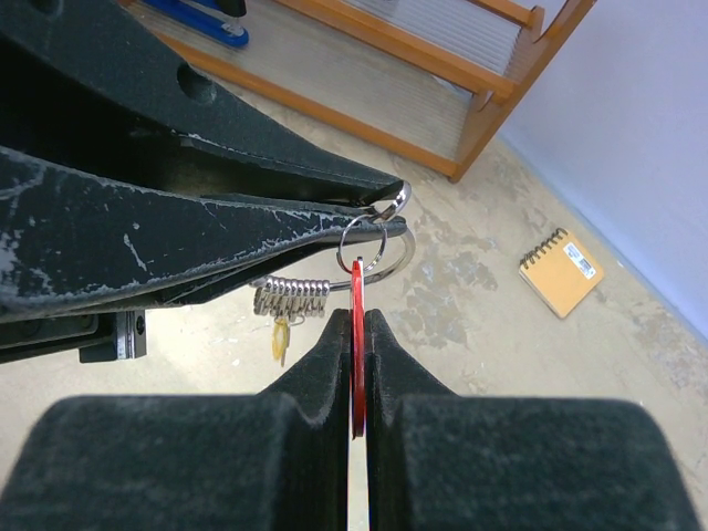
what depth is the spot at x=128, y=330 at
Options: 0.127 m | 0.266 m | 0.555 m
0.127 m
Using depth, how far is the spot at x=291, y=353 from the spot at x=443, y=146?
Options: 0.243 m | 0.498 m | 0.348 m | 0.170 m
0.348 m
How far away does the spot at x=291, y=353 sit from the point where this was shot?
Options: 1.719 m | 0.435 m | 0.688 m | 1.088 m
0.435 m
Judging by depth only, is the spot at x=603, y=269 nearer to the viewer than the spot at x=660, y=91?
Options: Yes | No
No
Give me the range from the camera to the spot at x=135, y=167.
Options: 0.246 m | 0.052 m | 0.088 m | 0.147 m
0.088 m
